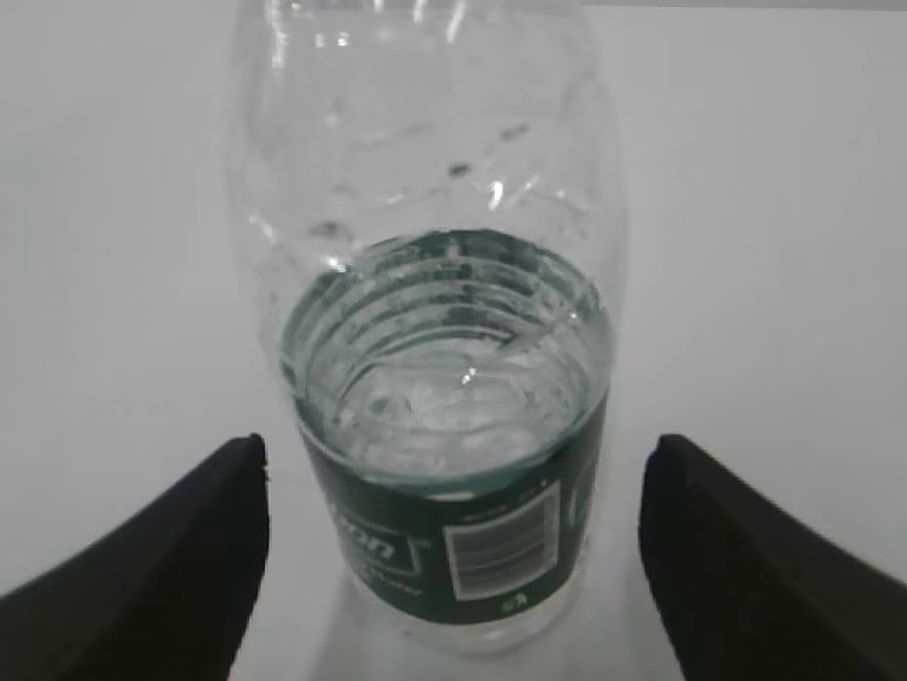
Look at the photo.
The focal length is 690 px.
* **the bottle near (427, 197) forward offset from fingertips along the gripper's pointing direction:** 18cm.
